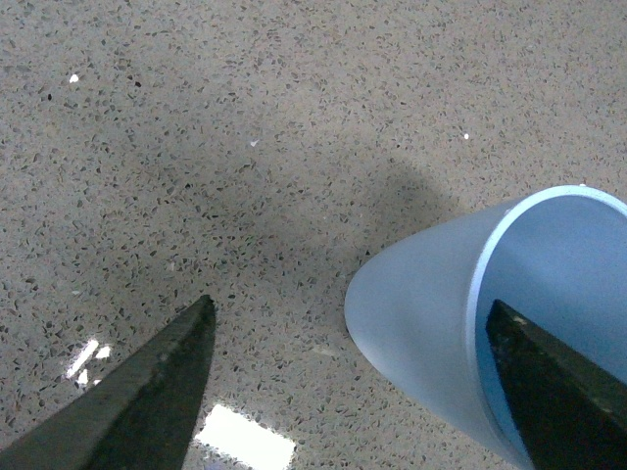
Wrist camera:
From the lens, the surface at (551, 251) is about 13.4 cm away.
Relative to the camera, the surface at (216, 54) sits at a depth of 18.2 cm.
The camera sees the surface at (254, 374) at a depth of 17.1 cm.
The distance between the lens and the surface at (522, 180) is 23.7 cm.
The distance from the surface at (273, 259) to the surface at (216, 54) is 10.0 cm.
